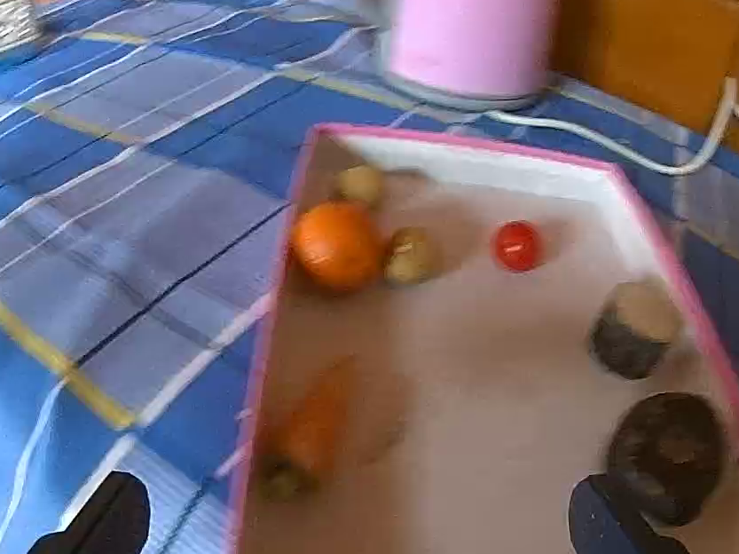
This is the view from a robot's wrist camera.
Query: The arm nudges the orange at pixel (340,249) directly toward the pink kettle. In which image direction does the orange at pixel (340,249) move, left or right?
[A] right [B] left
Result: [A] right
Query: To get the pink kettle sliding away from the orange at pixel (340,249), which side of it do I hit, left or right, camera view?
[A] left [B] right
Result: [A] left
